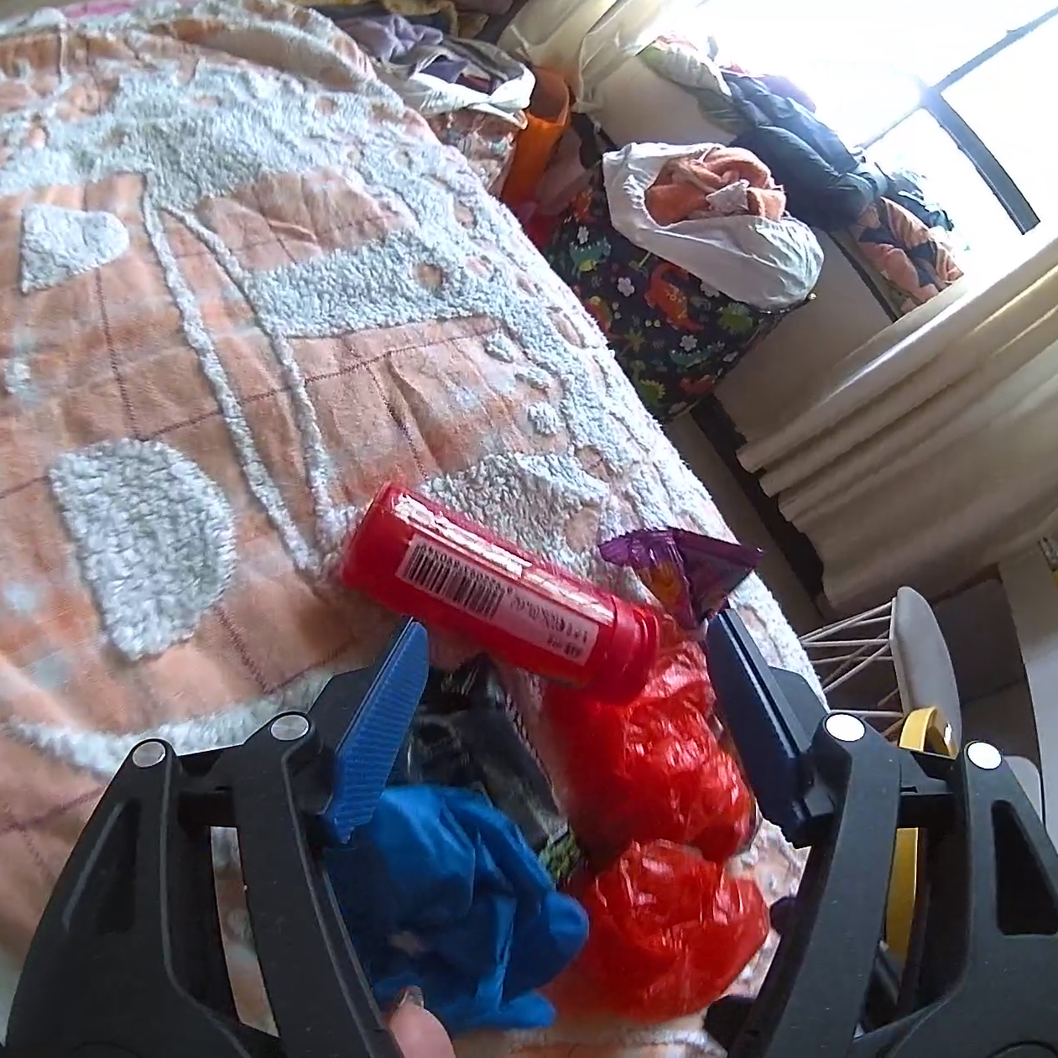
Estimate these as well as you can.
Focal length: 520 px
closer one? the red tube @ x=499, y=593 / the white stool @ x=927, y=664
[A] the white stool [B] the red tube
B

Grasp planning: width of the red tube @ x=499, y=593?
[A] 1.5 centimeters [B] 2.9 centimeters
B

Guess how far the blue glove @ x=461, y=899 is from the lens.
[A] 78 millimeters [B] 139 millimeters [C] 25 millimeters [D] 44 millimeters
A

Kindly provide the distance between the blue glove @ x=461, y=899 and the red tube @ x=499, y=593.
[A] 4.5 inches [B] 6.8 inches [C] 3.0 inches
C

